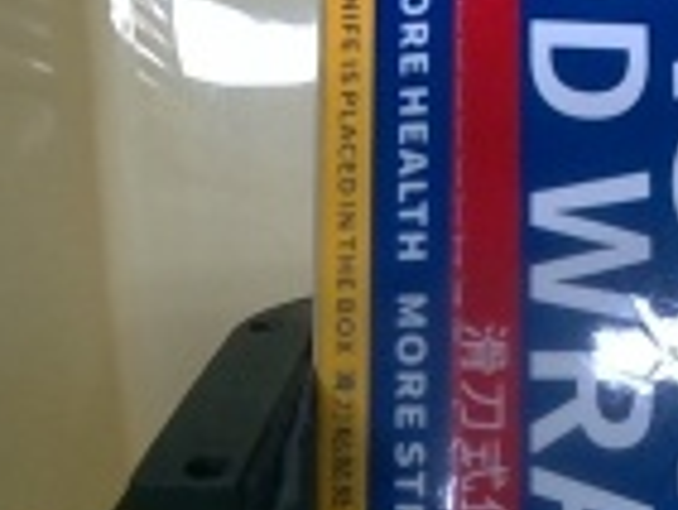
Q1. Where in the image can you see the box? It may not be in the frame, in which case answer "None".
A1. (661, 214)

